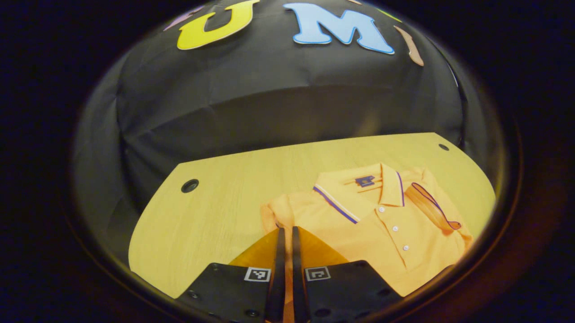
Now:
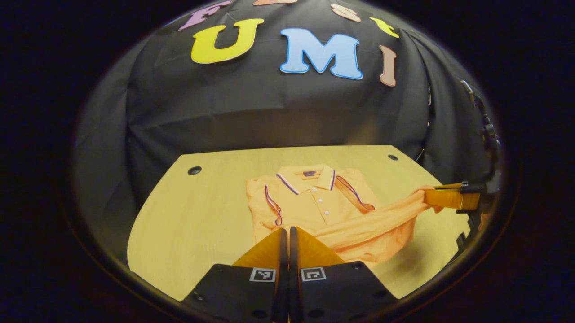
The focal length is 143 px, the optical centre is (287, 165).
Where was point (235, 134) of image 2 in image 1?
[243, 129]
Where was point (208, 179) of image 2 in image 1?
[208, 198]
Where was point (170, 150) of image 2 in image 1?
[168, 158]
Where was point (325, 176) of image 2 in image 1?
[390, 184]
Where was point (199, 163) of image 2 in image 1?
[197, 174]
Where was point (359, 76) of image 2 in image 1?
[391, 51]
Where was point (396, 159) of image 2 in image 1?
[447, 149]
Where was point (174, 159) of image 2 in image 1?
[171, 169]
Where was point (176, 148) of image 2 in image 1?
[174, 154]
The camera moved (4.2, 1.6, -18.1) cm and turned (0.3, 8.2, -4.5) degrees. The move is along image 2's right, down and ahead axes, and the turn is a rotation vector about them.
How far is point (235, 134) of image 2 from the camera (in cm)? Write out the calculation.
Same point in image 1: (243, 129)
Lens distortion: too large to triangulate
Depth ≈ 57.5 cm
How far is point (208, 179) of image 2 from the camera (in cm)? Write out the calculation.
Same point in image 1: (208, 198)
Lens distortion: too large to triangulate
Depth ≈ 41.7 cm
